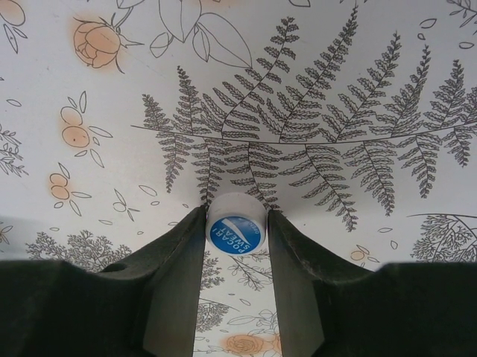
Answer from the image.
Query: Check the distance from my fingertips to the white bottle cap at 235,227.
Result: I'd put it at 0.013m.
